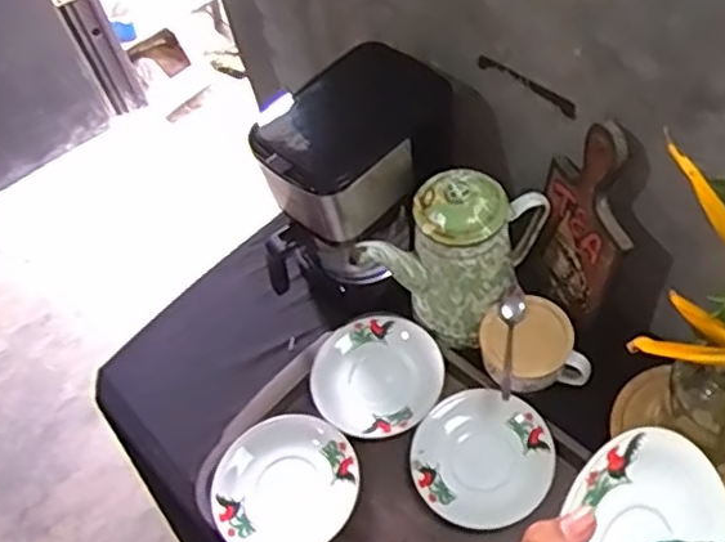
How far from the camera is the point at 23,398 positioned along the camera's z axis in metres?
1.510

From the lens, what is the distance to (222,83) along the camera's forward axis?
2.296m

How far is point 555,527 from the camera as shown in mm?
346

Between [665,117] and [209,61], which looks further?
[209,61]

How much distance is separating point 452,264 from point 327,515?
27.7 cm

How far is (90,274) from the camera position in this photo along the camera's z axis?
1.680 m

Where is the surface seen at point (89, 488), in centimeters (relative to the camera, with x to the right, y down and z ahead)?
(-49.0, 39.6, 144.7)

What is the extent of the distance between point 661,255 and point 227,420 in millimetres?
494

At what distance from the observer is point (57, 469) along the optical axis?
4.779 feet

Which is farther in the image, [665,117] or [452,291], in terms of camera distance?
[452,291]

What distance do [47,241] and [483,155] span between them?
119.6 centimetres

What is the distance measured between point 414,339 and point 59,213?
1156mm

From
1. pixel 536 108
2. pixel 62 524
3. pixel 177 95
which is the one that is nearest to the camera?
pixel 536 108

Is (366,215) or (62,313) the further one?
(62,313)

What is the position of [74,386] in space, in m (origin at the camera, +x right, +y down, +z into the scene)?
(-0.555, 0.225, 1.548)

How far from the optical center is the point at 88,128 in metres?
1.810

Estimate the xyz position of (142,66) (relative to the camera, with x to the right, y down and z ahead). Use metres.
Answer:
(-0.613, -0.580, 2.193)

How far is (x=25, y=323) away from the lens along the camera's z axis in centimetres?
160.3

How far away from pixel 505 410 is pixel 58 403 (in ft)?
3.412

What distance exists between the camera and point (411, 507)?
0.754 metres

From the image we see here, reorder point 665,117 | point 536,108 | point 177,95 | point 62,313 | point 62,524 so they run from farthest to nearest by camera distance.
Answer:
point 177,95 > point 62,313 > point 62,524 > point 536,108 > point 665,117

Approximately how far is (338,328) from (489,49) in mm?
351

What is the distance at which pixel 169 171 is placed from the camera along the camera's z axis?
6.707ft
